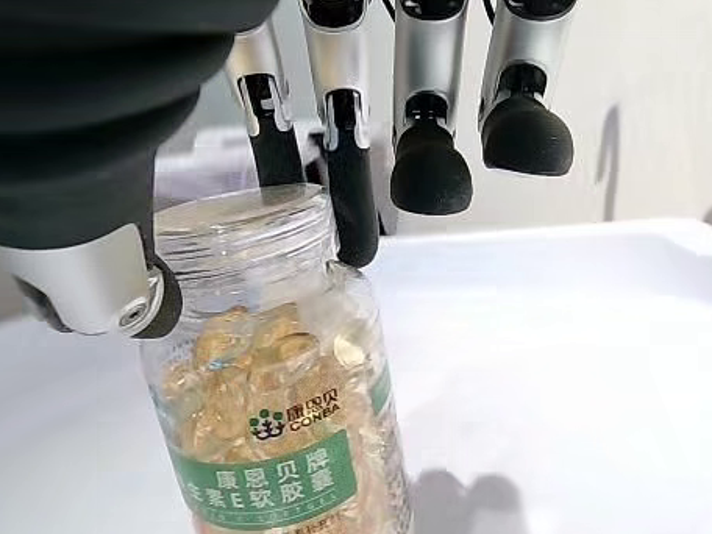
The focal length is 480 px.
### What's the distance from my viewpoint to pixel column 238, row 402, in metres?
About 0.084 metres from the camera.

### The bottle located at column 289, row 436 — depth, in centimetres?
I'd say 8.5 centimetres.

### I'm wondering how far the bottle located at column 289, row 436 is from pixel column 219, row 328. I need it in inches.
I'd say 0.9 inches.

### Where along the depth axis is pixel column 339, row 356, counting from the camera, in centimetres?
About 8.8 centimetres from the camera.

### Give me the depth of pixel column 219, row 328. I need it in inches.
The depth is 3.3 inches.

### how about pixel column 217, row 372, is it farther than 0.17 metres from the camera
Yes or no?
no

